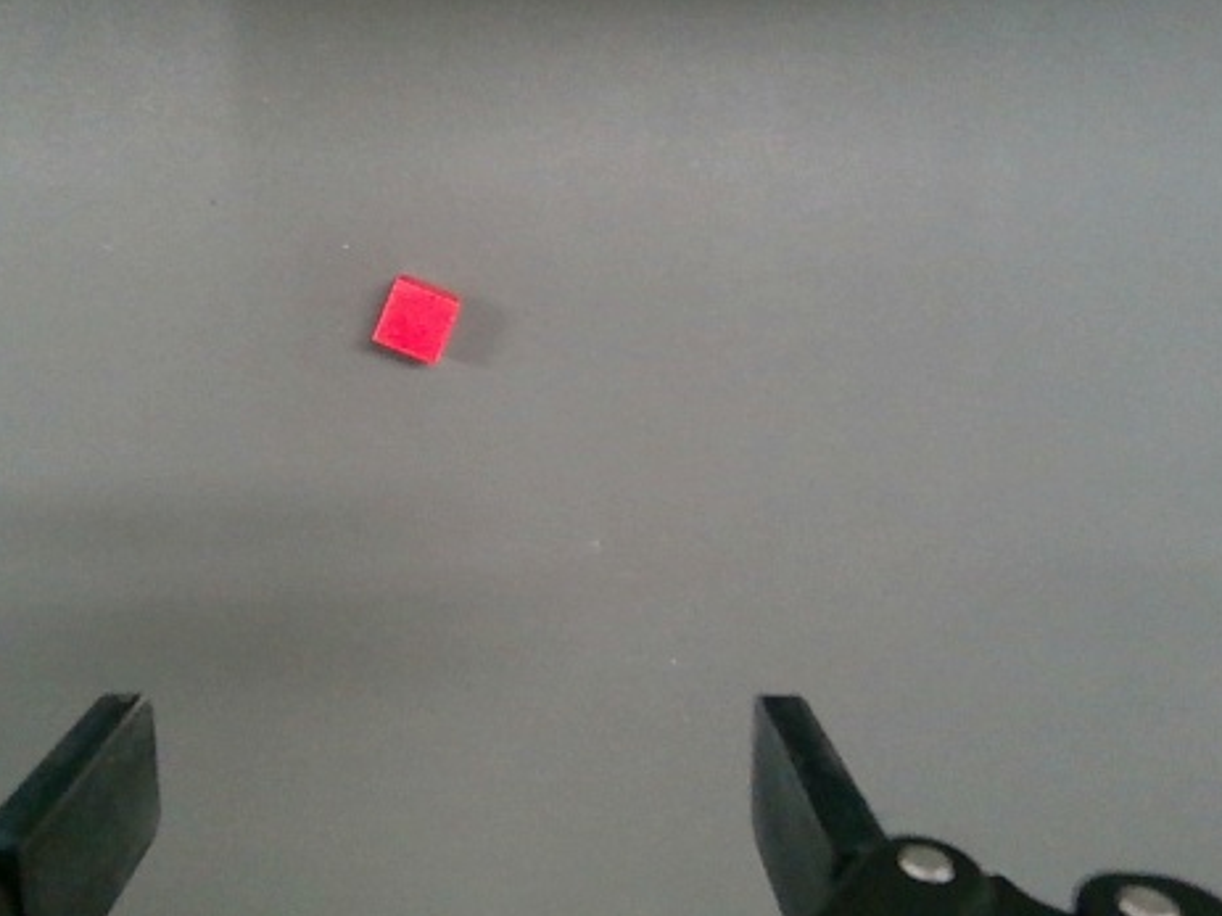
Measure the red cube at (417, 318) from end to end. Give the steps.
Real span ≈ 4.0 cm
Edges: (403, 355), (431, 286)
Span in the image = √((431 − 403)² + (355 − 286)²) = 74 px
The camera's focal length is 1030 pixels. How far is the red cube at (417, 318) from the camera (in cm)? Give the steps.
Distance = focal length × real span ÷ span in the image = 1030 × 4.0 ÷ 74 = 55.7 cm
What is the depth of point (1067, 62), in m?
0.564
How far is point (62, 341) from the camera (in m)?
0.566
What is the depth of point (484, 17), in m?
0.550
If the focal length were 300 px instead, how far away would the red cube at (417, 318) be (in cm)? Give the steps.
Distance = focal length × real span ÷ span in the image = 300 × 4.0 ÷ 74 = 16.2 cm
